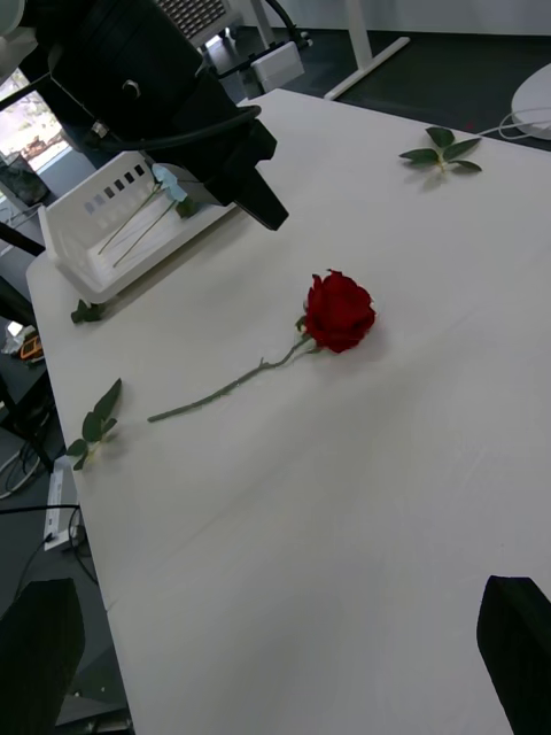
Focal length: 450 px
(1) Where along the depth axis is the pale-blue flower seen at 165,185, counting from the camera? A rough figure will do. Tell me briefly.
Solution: About 0.71 m.
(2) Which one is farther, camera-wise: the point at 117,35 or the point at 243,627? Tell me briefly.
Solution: The point at 243,627 is the more distant one.
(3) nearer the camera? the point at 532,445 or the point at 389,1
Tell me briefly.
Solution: The point at 532,445 is in front.
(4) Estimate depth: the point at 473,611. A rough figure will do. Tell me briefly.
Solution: Depth: 0.32 m.
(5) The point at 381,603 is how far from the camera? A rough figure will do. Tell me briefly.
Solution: 0.35 m or so.
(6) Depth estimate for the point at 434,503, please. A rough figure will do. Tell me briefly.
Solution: 0.37 m or so.
